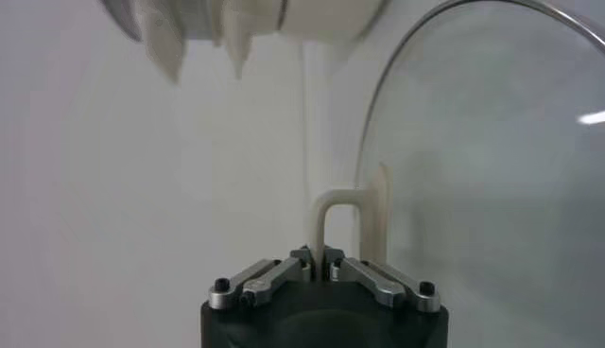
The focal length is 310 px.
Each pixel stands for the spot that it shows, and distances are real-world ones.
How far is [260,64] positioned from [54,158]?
40.5 cm

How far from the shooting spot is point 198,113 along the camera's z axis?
582 mm

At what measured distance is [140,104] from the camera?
56.7 centimetres

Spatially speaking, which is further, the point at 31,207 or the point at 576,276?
the point at 31,207

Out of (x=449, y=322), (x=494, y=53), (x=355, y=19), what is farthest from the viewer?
(x=355, y=19)

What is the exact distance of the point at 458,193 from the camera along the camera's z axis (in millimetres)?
195

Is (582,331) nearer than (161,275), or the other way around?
(582,331)

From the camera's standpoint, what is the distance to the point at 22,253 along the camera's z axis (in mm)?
532

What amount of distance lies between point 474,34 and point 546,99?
6.0cm

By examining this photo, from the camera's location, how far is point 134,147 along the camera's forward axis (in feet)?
1.849

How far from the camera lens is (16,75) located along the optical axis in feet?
1.761

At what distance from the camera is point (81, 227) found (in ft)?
1.794

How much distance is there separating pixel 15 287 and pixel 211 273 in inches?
12.84

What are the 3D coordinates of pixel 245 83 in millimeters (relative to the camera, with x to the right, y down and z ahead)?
(-112, -175, 595)

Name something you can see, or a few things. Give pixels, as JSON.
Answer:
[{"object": "glass", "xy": [492, 170]}]

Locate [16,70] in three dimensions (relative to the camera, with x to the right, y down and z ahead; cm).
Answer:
(-50.0, -18.2, 53.7)

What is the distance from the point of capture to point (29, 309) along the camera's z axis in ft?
1.745

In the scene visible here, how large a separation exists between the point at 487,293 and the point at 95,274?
61.5 centimetres
